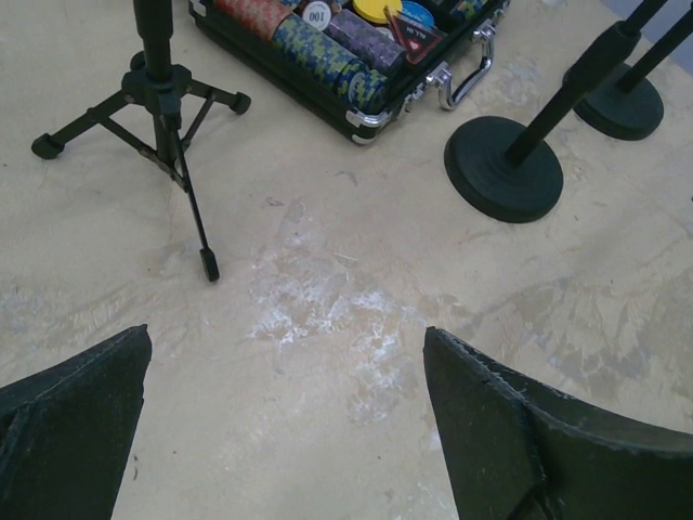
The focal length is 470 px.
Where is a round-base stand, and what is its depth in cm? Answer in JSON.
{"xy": [512, 192], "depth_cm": 39.5}
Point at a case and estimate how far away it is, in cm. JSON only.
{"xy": [427, 76], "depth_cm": 40.8}
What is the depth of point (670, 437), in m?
0.069
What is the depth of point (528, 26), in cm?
53.6
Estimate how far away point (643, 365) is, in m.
0.362
